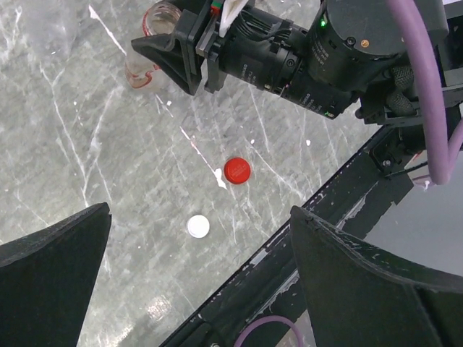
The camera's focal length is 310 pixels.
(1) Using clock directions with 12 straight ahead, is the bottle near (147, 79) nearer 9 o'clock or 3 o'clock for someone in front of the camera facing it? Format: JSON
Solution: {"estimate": "3 o'clock"}
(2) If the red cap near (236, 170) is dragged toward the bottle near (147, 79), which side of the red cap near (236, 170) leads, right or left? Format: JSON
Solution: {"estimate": "left"}
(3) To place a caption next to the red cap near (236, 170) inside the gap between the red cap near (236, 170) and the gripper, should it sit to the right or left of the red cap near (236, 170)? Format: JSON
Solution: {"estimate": "left"}
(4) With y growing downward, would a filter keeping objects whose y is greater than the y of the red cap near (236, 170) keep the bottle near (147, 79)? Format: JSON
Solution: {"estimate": "no"}
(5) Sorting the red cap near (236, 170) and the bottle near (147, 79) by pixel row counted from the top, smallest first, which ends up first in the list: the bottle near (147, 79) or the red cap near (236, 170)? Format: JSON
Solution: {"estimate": "the bottle"}
